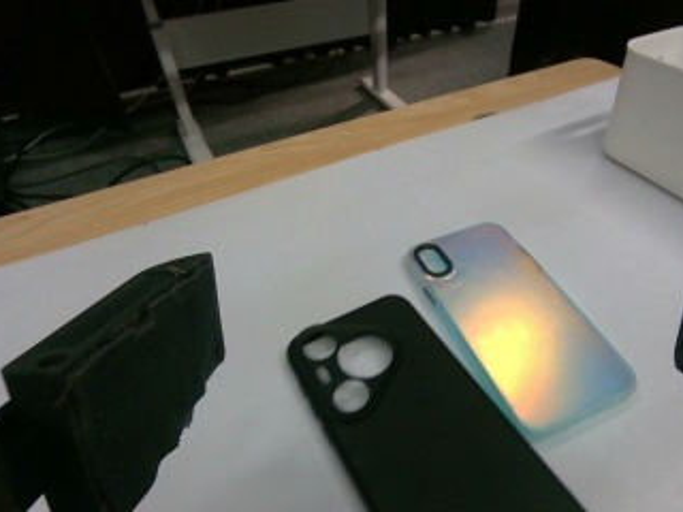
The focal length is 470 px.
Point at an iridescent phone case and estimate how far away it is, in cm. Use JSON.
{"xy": [547, 368], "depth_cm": 25.4}
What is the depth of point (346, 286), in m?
0.295
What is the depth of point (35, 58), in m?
1.375
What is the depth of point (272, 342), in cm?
26.4
